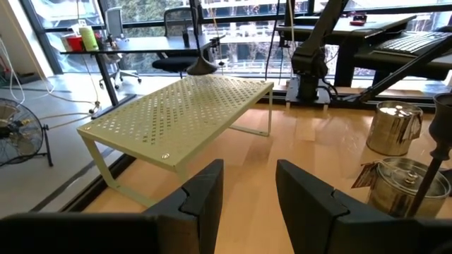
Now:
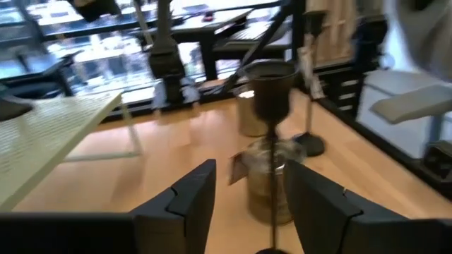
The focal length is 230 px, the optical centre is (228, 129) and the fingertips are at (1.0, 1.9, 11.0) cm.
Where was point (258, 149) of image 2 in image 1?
[395, 166]
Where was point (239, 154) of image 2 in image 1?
[374, 164]
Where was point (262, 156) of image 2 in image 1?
[398, 173]
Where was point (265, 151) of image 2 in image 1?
[402, 170]
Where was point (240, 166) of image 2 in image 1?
[367, 175]
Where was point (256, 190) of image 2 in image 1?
[380, 200]
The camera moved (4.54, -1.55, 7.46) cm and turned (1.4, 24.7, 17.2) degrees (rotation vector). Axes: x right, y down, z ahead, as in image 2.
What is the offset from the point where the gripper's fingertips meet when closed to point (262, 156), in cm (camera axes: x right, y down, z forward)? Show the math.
Same point in image 1: (398, 173)
Lens distortion: small, but the parallax is too slight for a reliable depth
Estimated depth ~ 28.6 cm
Right of the camera = (x - centre x) * depth / focal length = (262 - 228) * 28.6 / 230 = 4.2 cm
Down from the camera = (y - centre y) * depth / focal length = (156 - 129) * 28.6 / 230 = 3.4 cm
Offset = (right, down, depth) - fingertips = (4.2, 3.4, 28.6) - (1.0, 1.9, 11.0) = (3.2, 1.5, 17.6) cm
Would the fingertips close on that exact spot? no
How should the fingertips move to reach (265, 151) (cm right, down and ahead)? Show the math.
Same point in image 1: (402, 170)
Lens distortion: small, but the parallax is too slight for a reliable depth
Estimated depth ~ 29.5 cm
Right of the camera = (x - centre x) * depth / focal length = (265 - 228) * 29.5 / 230 = 4.7 cm
Down from the camera = (y - centre y) * depth / focal length = (151 - 129) * 29.5 / 230 = 2.8 cm
Offset = (right, down, depth) - fingertips = (4.7, 2.8, 29.5) - (1.0, 1.9, 11.0) = (3.7, 0.9, 18.5) cm
Would the fingertips close on that exact spot? no
